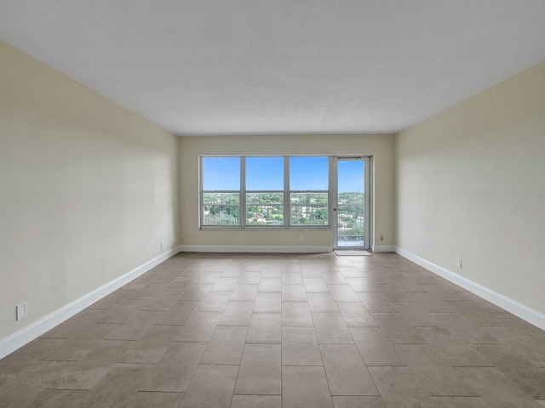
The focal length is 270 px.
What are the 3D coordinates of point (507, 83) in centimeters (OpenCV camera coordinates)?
(260, -133, 297)

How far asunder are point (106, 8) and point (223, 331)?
272cm

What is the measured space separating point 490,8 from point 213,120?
12.2 feet

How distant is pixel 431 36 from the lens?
2164 mm

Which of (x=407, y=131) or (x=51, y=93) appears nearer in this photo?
(x=51, y=93)

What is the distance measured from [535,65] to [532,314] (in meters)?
2.46

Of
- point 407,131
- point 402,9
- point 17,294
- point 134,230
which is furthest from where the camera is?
point 407,131

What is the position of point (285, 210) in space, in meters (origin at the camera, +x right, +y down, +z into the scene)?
(0.30, 0.14, 6.10)

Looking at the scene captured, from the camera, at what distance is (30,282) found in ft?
7.92

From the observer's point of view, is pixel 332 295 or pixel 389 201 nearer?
pixel 332 295

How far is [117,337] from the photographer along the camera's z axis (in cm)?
246

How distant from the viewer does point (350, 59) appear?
8.29ft

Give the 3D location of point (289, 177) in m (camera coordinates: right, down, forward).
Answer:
(0.37, -0.61, 6.09)

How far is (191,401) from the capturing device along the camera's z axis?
170 cm

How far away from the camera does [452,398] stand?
172 cm

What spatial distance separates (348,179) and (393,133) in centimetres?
135

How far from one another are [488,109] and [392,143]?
8.69 ft

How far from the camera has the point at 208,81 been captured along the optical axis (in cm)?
300

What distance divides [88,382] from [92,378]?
36 mm

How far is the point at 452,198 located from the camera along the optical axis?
13.0 feet

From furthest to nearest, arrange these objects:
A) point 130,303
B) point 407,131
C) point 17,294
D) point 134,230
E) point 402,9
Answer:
point 407,131
point 134,230
point 130,303
point 17,294
point 402,9

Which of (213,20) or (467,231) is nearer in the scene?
(213,20)

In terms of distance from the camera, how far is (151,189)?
4.70m
